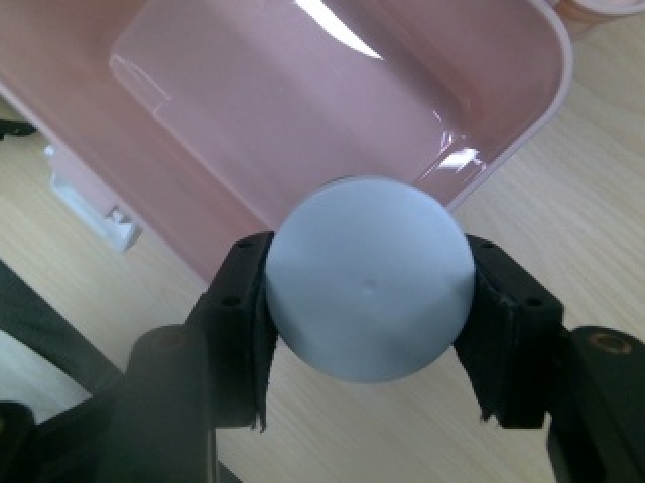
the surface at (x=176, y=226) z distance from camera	19.7 centimetres
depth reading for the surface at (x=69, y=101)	21.1 centimetres
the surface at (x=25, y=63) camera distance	20.6 centimetres
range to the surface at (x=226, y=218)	26.5 centimetres
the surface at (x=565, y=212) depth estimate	27.9 centimetres
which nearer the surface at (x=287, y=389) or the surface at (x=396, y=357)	the surface at (x=396, y=357)
